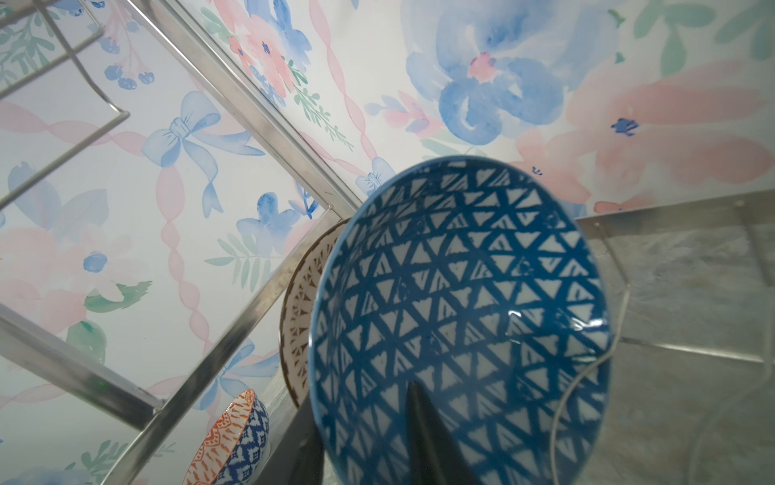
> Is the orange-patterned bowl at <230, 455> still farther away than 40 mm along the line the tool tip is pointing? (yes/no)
yes
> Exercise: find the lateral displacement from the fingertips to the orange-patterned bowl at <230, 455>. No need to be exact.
135 mm to the left, roughly.
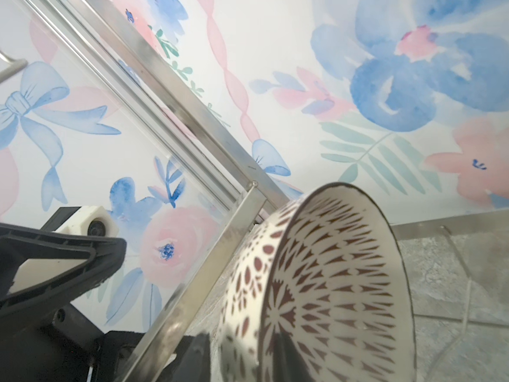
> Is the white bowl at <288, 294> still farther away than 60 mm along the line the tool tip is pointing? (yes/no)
no
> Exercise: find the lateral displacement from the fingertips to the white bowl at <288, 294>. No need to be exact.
22 mm to the right, roughly.
